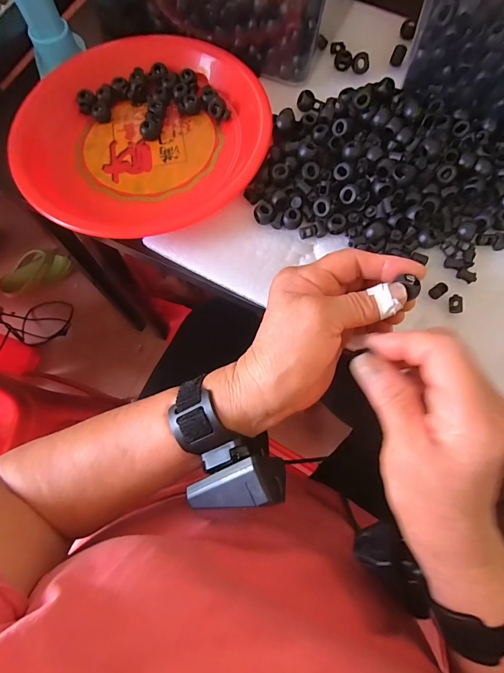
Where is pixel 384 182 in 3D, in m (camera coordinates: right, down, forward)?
(0.110, -0.128, 0.301)

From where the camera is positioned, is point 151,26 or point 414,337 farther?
point 151,26

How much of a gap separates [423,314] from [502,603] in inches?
7.57

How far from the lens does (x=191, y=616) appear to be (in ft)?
0.620

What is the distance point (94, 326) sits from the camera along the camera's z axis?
1.045 m

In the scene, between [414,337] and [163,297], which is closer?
[414,337]

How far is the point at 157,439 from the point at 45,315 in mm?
988

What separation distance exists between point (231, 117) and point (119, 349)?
32.77 inches

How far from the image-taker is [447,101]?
0.335m

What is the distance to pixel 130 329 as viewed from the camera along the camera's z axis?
105.0 cm

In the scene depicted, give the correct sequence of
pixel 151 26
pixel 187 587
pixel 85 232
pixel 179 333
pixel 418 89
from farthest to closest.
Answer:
pixel 179 333, pixel 151 26, pixel 418 89, pixel 85 232, pixel 187 587

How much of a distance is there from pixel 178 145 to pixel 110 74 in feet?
0.371

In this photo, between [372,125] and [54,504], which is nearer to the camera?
[54,504]

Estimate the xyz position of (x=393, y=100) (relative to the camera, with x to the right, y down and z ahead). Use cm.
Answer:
(13.1, -21.9, 33.7)

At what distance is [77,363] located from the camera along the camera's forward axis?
3.359 feet

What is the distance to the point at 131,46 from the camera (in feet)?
1.180

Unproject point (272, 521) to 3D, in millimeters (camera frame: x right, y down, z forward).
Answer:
(17, 159, 308)

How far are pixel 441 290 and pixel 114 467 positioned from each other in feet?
0.945

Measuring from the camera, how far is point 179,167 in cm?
33.2

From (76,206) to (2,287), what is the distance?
3.106 feet

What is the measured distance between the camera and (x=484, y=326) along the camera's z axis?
0.289 meters

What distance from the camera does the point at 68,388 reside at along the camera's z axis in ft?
3.332

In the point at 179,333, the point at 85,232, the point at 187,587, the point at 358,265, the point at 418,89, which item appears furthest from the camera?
the point at 179,333
